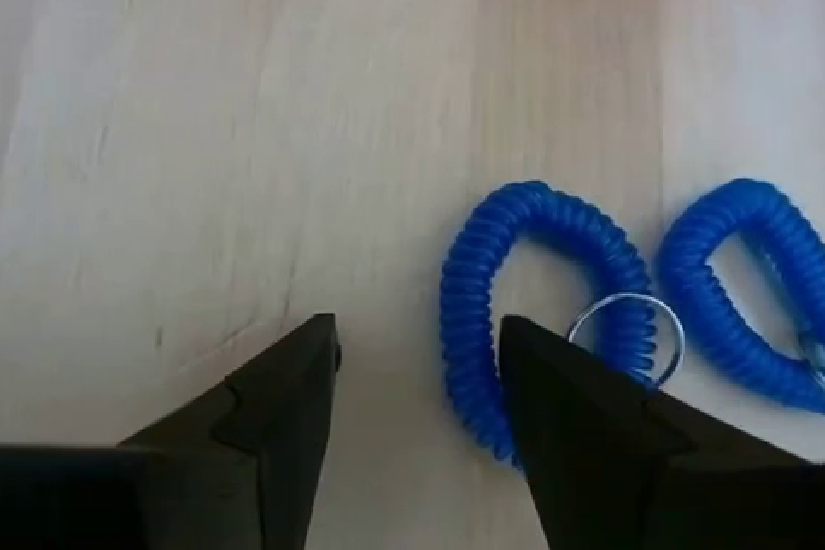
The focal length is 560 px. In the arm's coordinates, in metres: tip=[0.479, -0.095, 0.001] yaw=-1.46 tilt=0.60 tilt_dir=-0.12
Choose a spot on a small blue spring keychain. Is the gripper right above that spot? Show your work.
Small blue spring keychain: at (745, 209)
Where the gripper would land: (410, 346)
Error right in the image ≈ 0.073 m
Error up in the image ≈ 0.029 m
Image right, in the arm's axes = (cos(yaw), sin(yaw)) = (cos(-1.46), sin(-1.46)) = (0.111, -0.994)
Image up, in the arm's axes = (-sin(yaw), cos(yaw)) = (0.994, 0.111)
Move = error right × image right + error up × image up = 0.073 × (0.111, -0.994) + 0.029 × (0.994, 0.111) = (0.037, -0.069) m
New position = tip + move = (0.479, -0.095) + (0.037, -0.069) = (0.516, -0.164) m
Length of the move = √(0.037² + (-0.069)²) = 0.078 m
Lined up (within 0.02 m)? 0.078 ≥ 0.02, so no
